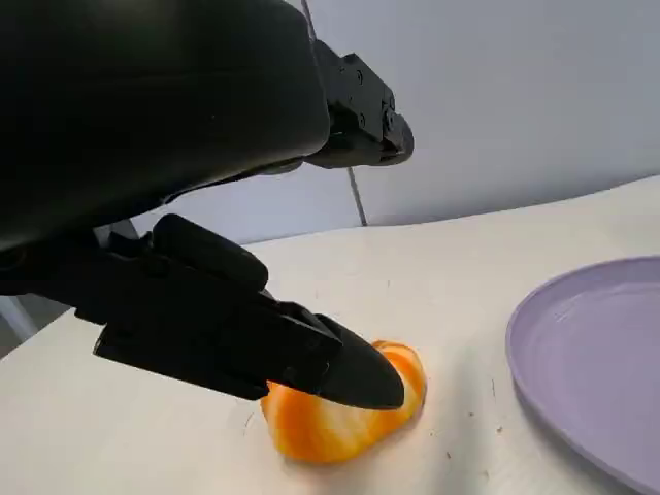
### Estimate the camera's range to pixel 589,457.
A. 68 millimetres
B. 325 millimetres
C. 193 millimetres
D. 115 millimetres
C. 193 millimetres

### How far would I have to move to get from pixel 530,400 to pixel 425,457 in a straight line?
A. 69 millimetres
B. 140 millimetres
A. 69 millimetres

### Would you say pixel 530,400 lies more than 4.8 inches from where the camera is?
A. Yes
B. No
A. Yes

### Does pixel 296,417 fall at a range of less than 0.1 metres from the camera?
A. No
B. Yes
A. No

